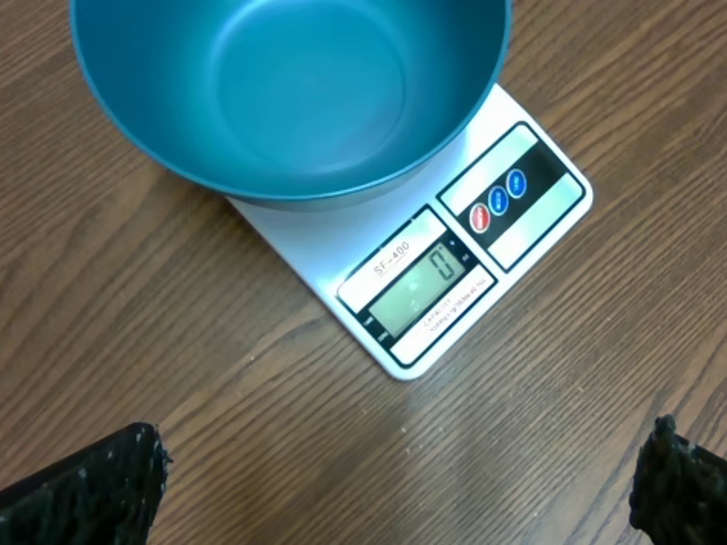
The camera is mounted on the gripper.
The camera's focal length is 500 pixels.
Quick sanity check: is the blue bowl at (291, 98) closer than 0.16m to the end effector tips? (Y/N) N
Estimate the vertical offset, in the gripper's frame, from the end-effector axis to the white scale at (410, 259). down: 0.033m
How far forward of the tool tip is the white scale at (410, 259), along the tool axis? 0.164m
